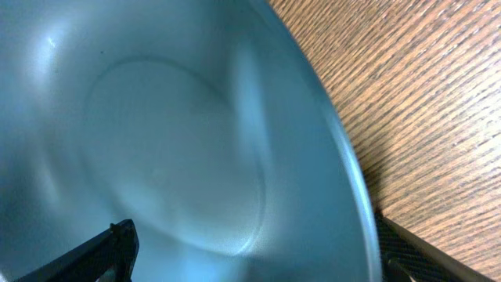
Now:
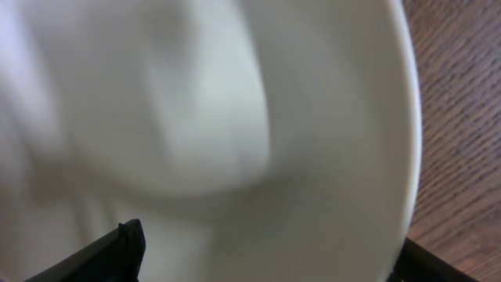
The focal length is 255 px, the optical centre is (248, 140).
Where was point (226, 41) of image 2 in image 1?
out of view
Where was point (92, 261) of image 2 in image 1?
on the gripper
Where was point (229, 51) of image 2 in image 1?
out of view
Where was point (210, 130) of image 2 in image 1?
out of view
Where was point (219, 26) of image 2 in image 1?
out of view
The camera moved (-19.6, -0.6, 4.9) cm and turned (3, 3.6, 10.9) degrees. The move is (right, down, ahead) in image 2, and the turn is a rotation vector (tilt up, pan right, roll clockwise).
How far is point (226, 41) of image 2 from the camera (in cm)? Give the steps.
Same point in image 1: out of view, so can't triangulate
Estimated depth ≈ 10.4 cm
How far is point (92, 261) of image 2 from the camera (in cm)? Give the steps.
Same point in image 1: it moves with the camera, so can't triangulate
Estimated depth ≈ 6.9 cm
